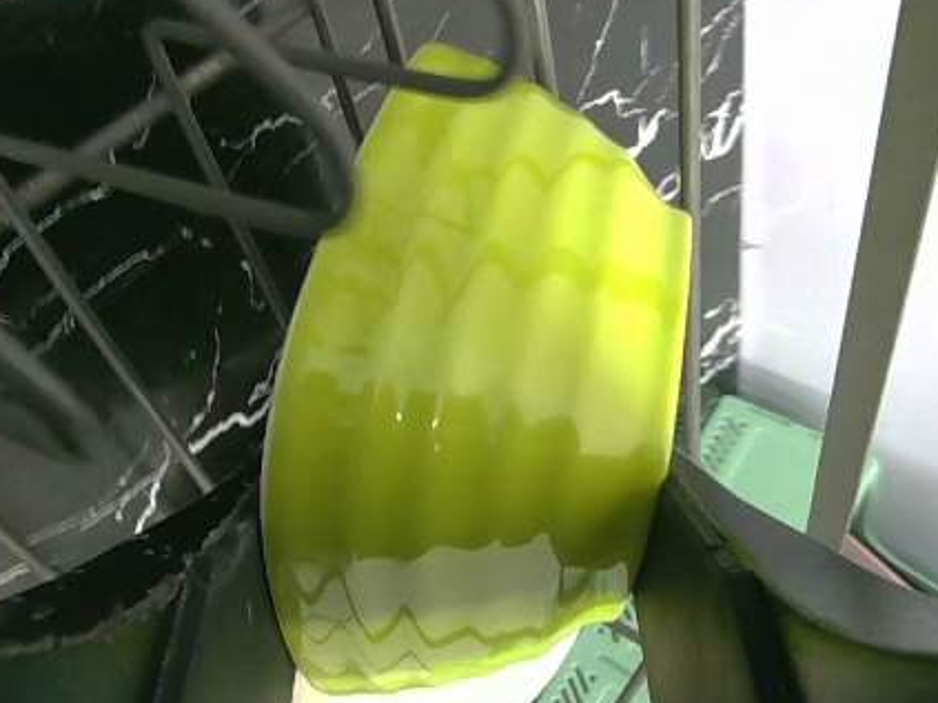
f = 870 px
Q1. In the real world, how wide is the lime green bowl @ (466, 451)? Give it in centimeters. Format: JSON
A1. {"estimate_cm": 5.1}

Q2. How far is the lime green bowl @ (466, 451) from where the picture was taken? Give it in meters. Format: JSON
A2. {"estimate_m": 0.102}

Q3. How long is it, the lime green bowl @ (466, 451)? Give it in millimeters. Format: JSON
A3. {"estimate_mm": 84}

